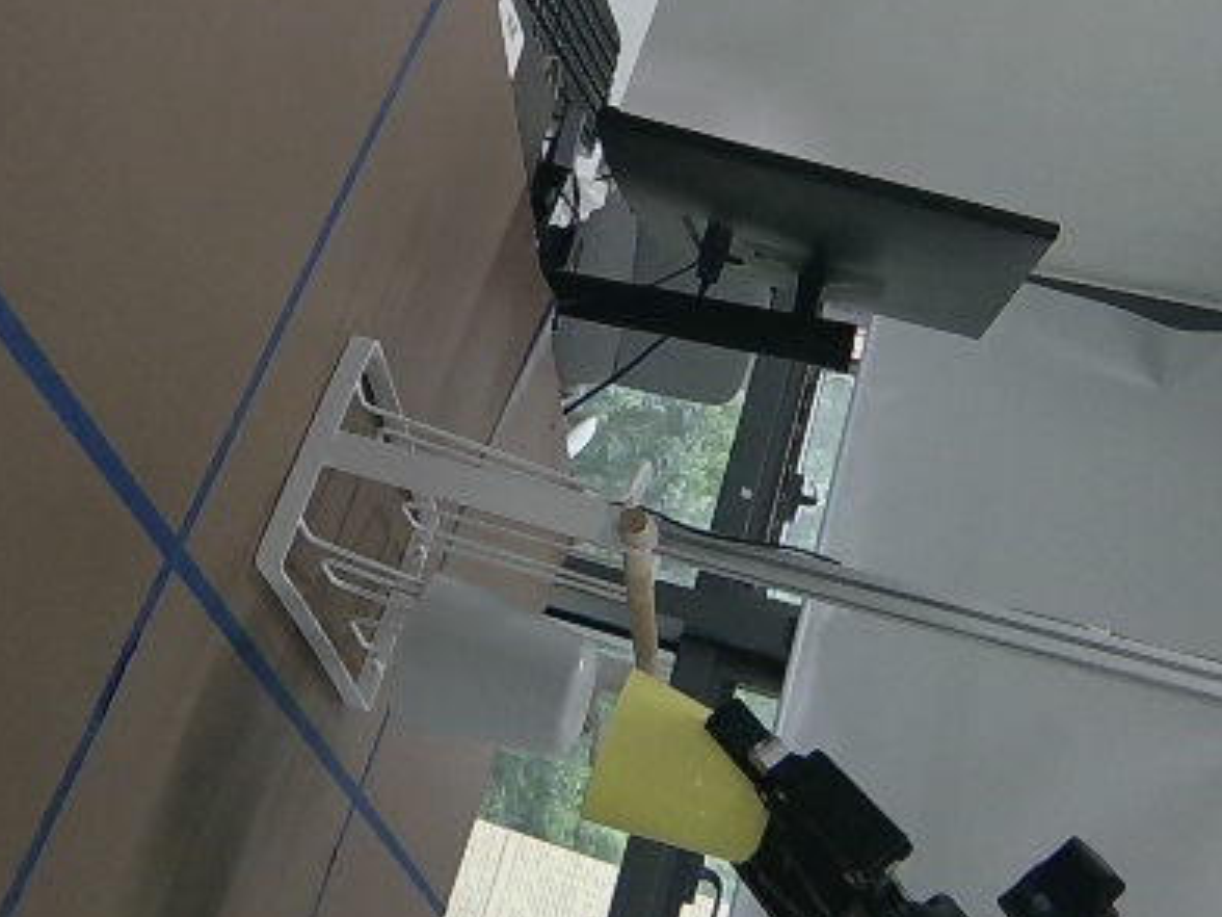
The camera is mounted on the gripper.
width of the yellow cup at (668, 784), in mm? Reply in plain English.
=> For the yellow cup at (668, 784), the width is 76 millimeters.
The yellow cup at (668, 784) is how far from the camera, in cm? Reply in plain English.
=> The distance from the camera to the yellow cup at (668, 784) is 68.6 centimeters.
